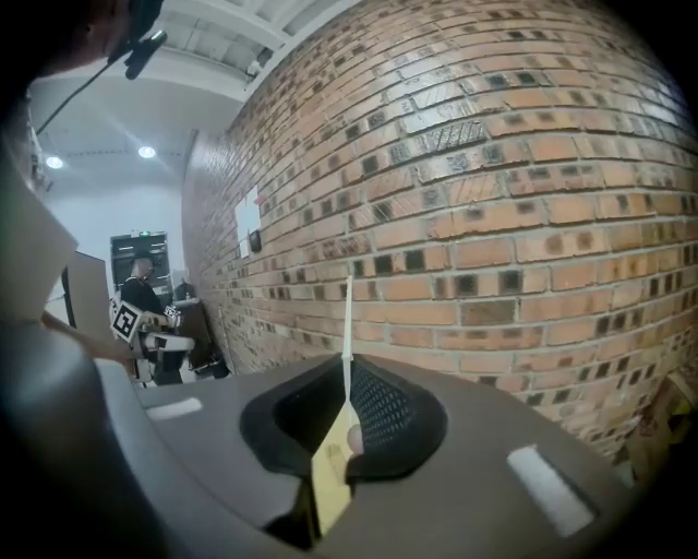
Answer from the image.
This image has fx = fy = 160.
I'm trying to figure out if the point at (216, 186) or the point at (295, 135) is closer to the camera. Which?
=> The point at (295, 135)
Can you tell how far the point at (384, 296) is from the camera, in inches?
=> 15.5 in
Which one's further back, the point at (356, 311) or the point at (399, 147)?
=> The point at (356, 311)
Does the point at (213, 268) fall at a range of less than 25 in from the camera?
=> No
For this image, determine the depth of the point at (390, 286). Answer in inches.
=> 15.0 in
